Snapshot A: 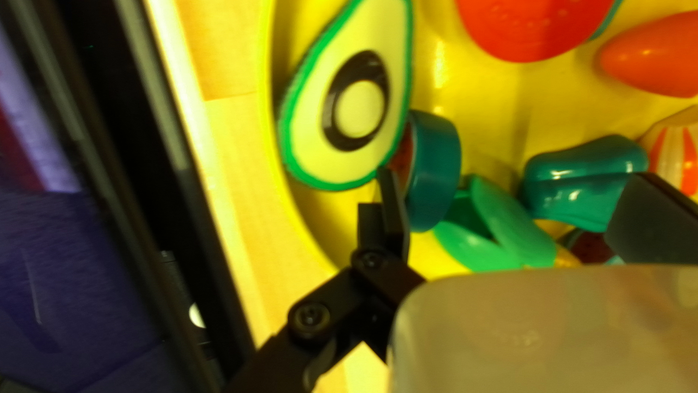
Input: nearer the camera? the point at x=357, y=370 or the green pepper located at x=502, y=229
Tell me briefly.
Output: The green pepper located at x=502, y=229, I think.
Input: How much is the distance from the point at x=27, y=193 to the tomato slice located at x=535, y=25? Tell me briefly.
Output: Around 7.1 inches.
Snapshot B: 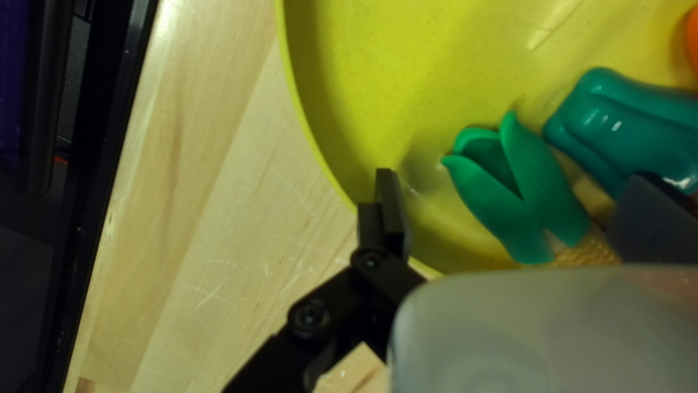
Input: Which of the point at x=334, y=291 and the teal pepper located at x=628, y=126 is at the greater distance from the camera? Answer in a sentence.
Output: The teal pepper located at x=628, y=126 is the more distant one.
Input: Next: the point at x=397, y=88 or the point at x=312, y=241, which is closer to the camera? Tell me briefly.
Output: The point at x=397, y=88 is in front.
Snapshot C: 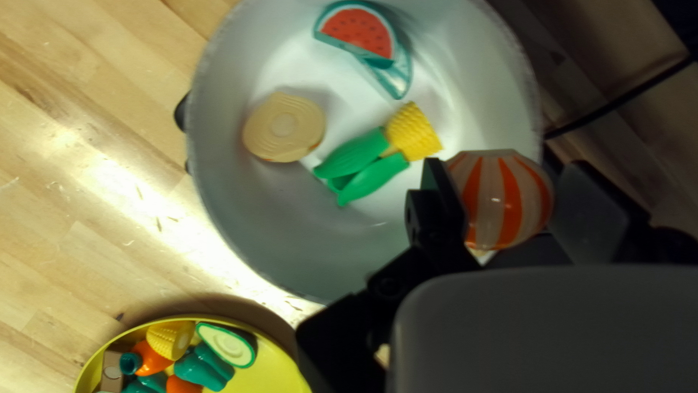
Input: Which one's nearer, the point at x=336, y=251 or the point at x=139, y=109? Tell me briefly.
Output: The point at x=336, y=251.
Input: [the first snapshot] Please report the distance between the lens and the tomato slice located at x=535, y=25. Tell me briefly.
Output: Roughly 4.7 inches from the viewpoint.
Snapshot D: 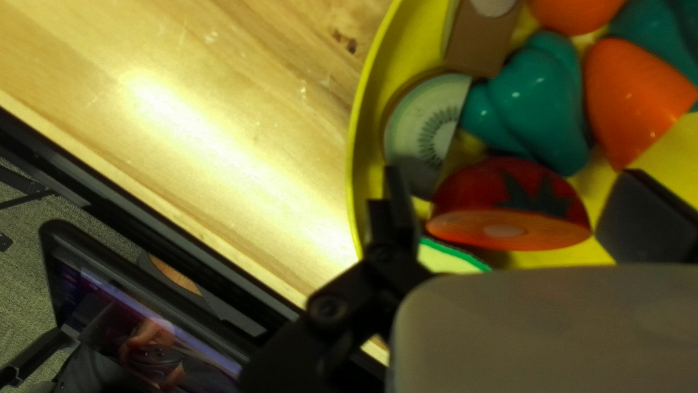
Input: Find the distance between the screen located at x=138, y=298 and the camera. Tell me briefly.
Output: Maybe 7.0 inches.
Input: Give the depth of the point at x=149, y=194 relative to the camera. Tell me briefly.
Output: That's 7.1 inches.
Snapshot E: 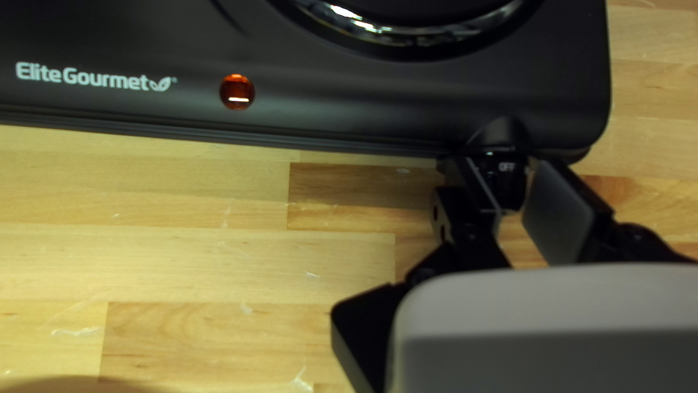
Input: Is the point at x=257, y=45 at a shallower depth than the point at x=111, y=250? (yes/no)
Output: yes
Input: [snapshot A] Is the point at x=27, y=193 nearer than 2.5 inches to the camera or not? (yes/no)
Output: no
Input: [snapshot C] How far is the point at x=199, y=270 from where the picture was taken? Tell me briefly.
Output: Maybe 15.3 inches.
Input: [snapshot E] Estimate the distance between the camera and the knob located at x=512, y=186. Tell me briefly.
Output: It's roughly 5.8 inches from the lens.
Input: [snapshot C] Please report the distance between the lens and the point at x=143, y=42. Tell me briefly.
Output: Estimated at 12.9 inches.
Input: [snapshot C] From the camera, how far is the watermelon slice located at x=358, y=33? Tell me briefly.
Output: 9.1 inches.
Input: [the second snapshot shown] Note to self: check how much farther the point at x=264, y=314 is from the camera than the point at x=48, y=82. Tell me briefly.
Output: I'd say 3.5 inches.
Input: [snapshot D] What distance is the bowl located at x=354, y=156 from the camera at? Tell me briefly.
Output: Looks like 5.8 inches.
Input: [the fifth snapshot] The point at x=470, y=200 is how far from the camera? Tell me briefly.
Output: Approximately 4.9 inches.
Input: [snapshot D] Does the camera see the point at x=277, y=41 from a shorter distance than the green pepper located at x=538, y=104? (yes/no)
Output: no
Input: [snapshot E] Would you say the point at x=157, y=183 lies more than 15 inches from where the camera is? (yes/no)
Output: no
